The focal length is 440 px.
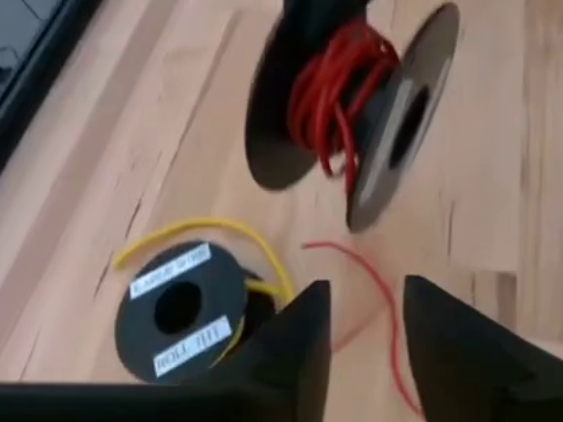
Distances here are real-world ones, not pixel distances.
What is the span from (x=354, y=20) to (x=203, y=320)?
0.447 feet

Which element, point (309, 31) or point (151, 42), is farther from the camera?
point (151, 42)

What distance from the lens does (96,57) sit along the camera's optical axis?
38.0cm

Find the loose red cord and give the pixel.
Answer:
(391, 305)

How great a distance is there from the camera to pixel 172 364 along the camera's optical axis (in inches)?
7.40

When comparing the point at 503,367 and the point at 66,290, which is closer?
the point at 503,367

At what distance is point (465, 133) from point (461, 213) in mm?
53

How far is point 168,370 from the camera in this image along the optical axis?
0.614 feet

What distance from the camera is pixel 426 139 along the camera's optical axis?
0.829ft

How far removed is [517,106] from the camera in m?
0.24

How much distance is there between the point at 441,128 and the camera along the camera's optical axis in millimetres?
253

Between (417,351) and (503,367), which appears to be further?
(417,351)

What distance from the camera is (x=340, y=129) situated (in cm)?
11.3

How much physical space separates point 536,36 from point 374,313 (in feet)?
0.68

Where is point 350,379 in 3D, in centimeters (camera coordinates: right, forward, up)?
(3.3, 20.5, -8.1)

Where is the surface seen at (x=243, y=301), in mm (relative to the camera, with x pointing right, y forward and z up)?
(-16, 191, -39)

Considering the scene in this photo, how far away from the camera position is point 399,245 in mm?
228

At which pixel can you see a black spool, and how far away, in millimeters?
[350, 104], 112 millimeters

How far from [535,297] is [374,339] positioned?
0.265 ft
